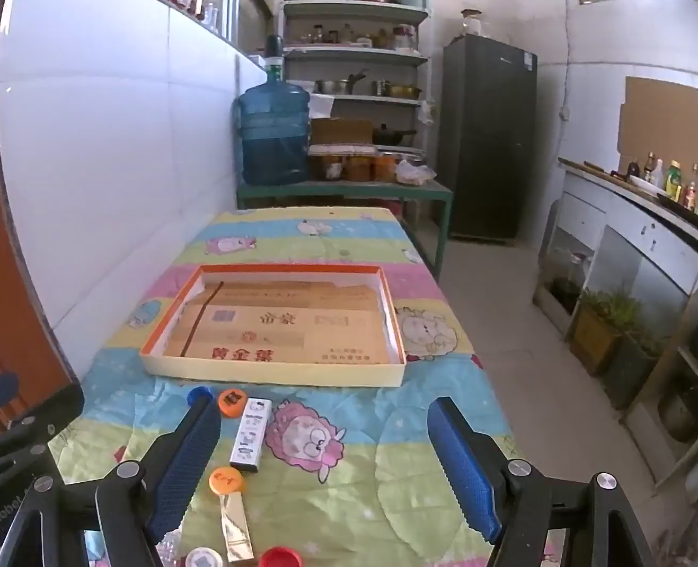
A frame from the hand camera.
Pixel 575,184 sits 1.14m from the camera.
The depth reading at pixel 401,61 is 1.96m.
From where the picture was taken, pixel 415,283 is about 0.55m away.
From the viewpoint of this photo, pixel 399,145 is 2.23m away.
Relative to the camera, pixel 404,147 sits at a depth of 2.16m.
